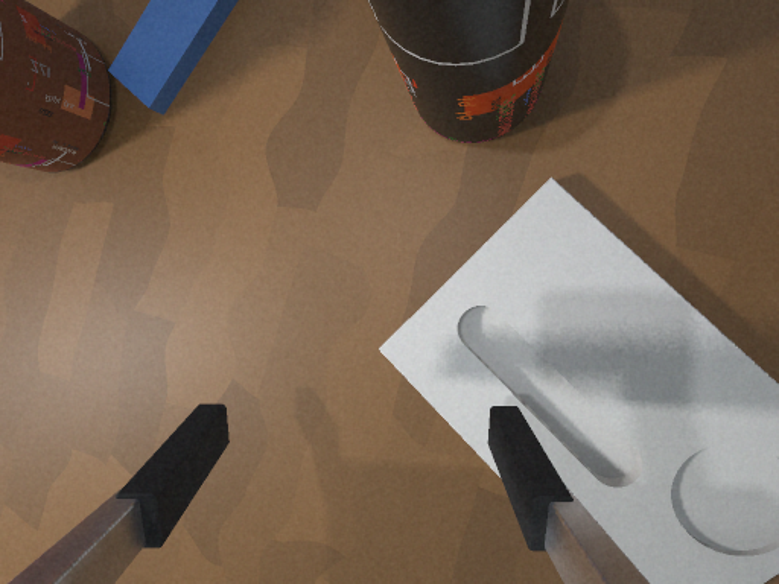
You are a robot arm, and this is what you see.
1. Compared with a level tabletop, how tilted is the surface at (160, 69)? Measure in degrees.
0 degrees.
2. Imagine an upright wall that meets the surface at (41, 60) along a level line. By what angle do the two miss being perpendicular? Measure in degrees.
90 degrees.
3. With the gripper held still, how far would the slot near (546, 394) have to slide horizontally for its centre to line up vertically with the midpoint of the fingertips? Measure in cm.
6 centimeters.
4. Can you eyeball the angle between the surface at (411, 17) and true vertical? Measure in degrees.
0 degrees.
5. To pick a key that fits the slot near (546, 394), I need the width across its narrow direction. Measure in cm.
2 centimeters.
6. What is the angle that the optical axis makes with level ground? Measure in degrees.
76 degrees.
